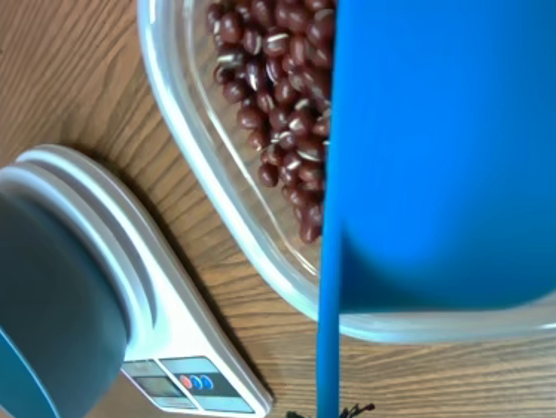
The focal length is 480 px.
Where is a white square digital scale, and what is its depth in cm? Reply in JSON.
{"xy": [185, 366], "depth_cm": 33.4}
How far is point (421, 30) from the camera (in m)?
0.074
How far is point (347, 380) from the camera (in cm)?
27.6
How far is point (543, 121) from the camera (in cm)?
7.6
